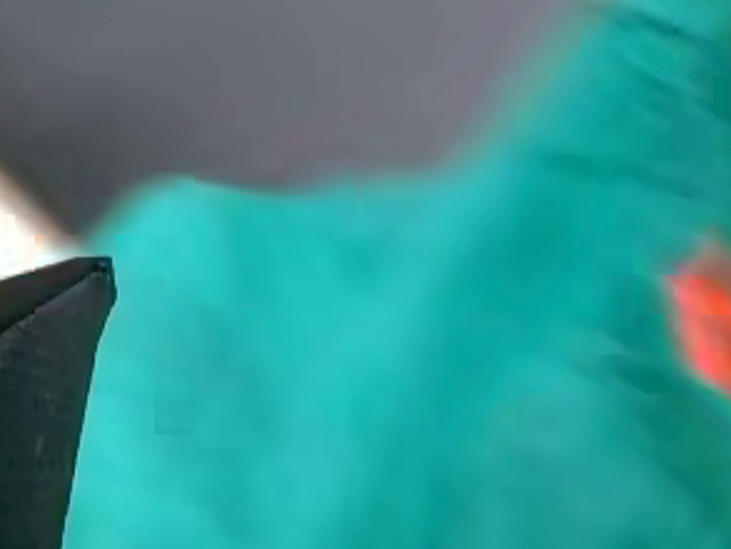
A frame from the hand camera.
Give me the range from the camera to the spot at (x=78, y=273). 4 inches
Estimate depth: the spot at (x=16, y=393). 3 inches
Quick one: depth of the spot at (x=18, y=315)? 3 inches
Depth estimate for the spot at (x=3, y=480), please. 3 inches
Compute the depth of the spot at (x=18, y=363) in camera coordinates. 3 inches
